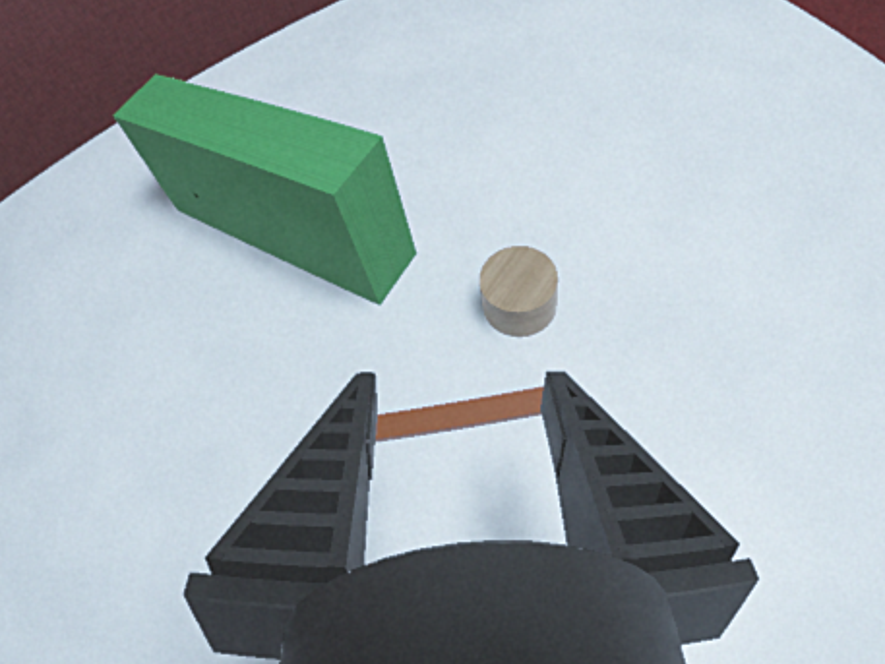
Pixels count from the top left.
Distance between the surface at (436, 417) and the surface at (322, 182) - 101 millimetres
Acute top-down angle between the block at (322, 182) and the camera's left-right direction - 31 deg
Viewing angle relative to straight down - 30 deg
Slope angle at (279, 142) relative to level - 0 deg
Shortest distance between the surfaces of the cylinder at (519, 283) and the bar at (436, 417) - 25 millimetres
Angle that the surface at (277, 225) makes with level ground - 90 deg
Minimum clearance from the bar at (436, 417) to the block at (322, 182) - 54 millimetres
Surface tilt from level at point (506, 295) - 0 deg
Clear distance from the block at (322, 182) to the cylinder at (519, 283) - 40 millimetres
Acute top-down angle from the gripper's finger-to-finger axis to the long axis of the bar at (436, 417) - 6 deg
